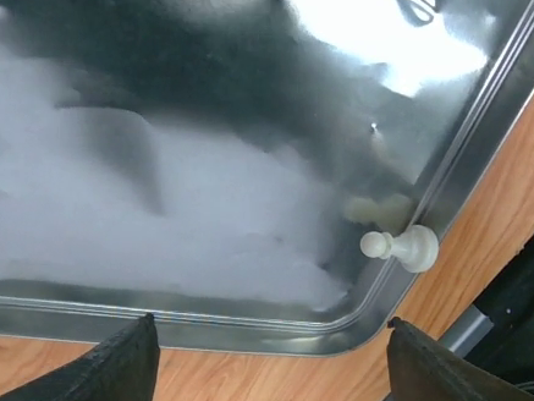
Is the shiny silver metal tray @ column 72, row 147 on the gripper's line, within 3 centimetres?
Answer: no
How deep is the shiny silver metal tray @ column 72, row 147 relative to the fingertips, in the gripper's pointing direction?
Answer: ~3.3 centimetres
